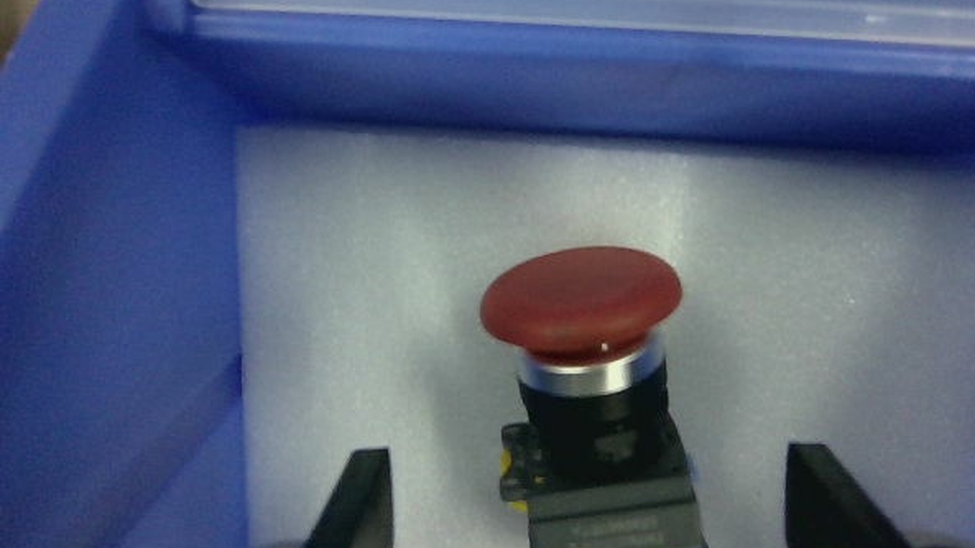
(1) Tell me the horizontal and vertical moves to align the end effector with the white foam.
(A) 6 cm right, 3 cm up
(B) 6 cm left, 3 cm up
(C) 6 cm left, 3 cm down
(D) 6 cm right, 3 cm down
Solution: (A) 6 cm right, 3 cm up
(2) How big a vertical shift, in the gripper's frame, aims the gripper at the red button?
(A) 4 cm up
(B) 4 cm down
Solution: (A) 4 cm up
